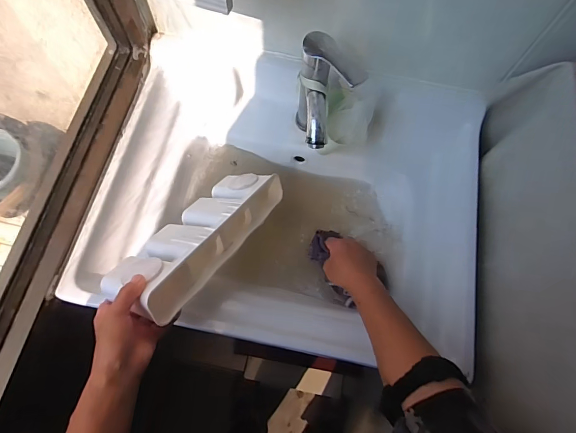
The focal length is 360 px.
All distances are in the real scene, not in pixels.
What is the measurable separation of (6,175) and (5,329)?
0.744 meters

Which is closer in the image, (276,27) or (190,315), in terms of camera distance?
(190,315)

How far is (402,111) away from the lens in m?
0.678

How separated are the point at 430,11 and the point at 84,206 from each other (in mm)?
590

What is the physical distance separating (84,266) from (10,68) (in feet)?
2.280

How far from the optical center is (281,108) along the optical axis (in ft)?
2.237

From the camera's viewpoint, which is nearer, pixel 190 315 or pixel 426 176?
pixel 190 315

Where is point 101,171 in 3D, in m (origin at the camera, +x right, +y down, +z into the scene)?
(-0.300, -0.072, 0.580)

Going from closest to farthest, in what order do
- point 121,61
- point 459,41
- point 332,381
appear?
point 459,41 < point 121,61 < point 332,381

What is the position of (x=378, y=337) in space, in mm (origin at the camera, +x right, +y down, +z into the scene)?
(111, 149, 445)

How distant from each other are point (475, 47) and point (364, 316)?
1.483ft

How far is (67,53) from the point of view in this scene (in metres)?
0.779

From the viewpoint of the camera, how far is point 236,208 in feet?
1.771

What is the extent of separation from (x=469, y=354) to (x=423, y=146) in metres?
0.358

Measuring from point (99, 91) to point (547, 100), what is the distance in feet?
2.264

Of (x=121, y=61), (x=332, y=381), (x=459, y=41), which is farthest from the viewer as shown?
(x=332, y=381)

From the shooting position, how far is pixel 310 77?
0.537m

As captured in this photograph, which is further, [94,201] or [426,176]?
[426,176]

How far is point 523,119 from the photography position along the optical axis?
562mm

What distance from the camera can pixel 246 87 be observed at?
67.6 cm

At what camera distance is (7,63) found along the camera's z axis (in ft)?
2.893

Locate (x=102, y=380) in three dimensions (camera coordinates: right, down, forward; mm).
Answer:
(-189, 167, 368)

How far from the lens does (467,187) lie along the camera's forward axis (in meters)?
0.615
